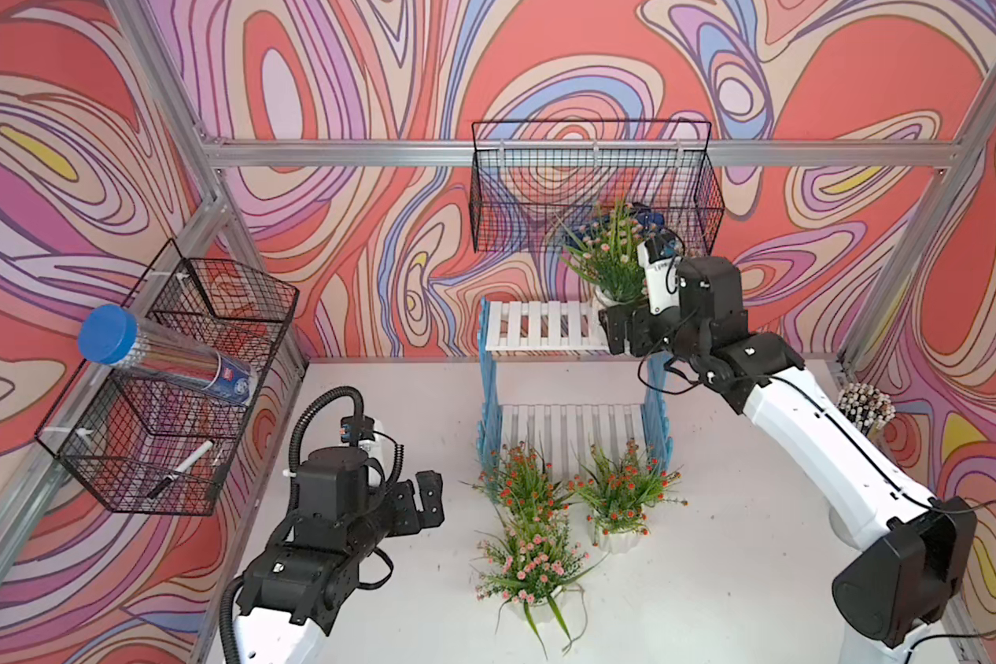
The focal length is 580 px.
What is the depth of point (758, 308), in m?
1.153
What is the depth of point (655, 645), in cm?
86.1
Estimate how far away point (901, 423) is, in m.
1.095
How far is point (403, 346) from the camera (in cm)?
123.9
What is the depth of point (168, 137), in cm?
85.2
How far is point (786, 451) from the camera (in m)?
0.575
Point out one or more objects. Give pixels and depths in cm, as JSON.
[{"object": "clear tube blue cap", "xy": [111, 334], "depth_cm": 63.8}, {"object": "white pen in basket", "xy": [207, 446], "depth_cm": 76.3}]
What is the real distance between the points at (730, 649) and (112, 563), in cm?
85.7
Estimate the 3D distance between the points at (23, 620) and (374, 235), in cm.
73.4
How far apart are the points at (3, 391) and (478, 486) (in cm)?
56.0
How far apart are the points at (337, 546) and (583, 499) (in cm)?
41.1
